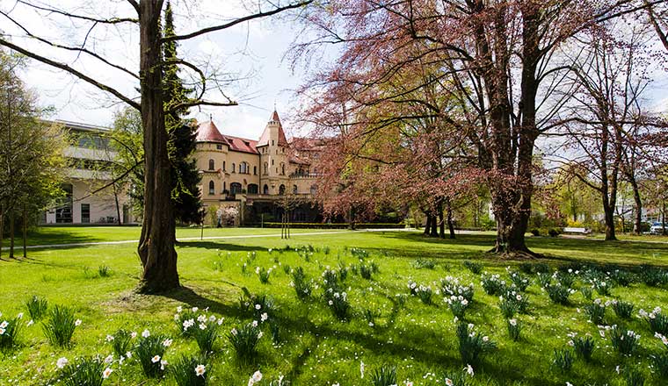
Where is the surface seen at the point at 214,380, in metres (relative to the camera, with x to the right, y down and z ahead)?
(-0.97, 1.52, 2.88)

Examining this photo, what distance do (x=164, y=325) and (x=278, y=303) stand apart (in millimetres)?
1492

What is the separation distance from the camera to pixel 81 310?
479 centimetres

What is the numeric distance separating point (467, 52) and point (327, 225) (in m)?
32.7

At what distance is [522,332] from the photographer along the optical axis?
4066mm

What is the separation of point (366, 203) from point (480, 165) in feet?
20.5

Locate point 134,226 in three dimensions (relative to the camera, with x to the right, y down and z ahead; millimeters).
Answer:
(-21189, 3602, 37844)

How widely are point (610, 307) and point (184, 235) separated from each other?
942 inches

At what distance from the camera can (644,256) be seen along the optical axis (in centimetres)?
1264

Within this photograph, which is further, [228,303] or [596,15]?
[596,15]

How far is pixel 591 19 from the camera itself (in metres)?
8.24

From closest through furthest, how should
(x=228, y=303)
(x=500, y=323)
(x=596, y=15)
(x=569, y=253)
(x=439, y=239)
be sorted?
(x=500, y=323), (x=228, y=303), (x=596, y=15), (x=569, y=253), (x=439, y=239)

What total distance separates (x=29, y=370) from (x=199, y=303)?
2.35 meters

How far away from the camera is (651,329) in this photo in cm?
394

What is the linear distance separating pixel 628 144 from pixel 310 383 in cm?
939

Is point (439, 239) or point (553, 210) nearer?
point (553, 210)

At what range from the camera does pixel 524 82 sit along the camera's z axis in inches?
481

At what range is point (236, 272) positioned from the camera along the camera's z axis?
25.5 feet

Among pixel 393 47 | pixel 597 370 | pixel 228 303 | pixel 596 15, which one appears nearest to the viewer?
pixel 597 370

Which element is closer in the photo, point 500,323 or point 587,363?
point 587,363

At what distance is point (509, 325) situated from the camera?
389 cm

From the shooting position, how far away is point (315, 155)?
1647 cm

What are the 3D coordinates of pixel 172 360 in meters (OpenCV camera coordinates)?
(-1.46, 1.52, 3.22)
